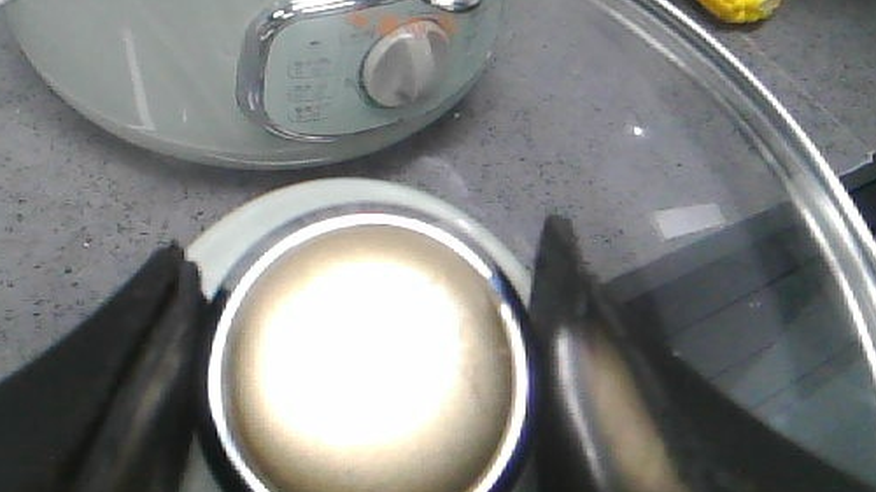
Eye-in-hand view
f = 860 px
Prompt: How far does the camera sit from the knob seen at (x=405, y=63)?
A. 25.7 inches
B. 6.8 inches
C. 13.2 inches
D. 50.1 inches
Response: C. 13.2 inches

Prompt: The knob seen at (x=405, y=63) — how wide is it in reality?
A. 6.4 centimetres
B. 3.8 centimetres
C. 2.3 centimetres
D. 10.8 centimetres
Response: B. 3.8 centimetres

